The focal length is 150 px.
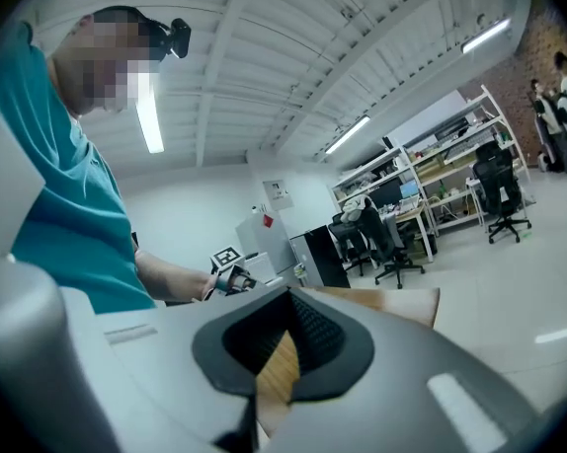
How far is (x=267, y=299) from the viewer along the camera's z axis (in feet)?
0.287

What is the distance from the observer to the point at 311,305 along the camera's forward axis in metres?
0.081

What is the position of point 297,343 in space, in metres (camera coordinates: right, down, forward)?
(0.010, 0.087, 0.095)

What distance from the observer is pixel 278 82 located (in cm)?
182.5

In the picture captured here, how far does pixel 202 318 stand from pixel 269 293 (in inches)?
1.72

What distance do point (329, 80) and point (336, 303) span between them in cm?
324.0

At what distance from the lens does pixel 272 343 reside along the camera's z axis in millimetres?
88

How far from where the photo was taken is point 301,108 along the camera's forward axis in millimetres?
2468

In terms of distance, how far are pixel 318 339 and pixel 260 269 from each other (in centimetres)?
145.4

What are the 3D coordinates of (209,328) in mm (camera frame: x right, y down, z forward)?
(-33, 46, 58)

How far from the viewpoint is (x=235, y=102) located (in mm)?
1964

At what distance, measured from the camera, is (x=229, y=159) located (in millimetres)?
3161

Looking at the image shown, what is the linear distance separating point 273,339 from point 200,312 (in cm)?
5.2

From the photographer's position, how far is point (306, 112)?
242.8cm

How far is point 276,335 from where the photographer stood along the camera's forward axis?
0.092m

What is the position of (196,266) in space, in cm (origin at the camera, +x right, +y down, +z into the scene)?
(-153.0, 72.8, 240.7)
